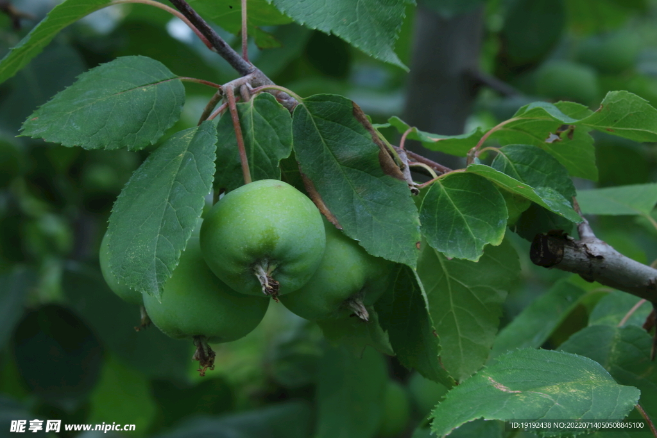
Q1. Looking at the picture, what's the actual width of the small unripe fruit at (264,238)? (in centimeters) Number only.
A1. 3.9

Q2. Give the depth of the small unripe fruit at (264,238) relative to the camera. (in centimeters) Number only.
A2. 25.3

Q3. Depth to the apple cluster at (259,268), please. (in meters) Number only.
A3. 0.254

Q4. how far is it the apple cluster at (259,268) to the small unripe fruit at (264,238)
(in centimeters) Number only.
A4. 0.9

